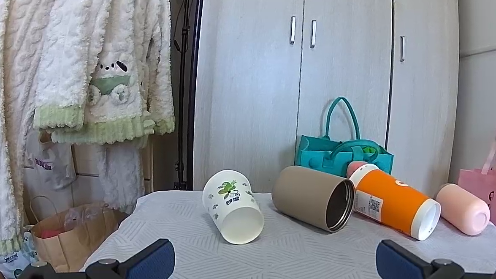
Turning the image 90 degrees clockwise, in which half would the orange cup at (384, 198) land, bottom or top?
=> Bottom.
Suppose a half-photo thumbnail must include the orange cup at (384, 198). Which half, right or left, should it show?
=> Right.
